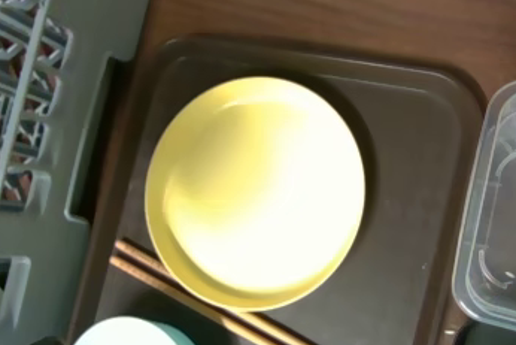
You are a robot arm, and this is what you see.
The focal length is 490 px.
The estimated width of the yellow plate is 186 millimeters.
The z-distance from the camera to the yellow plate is 402 millimeters.
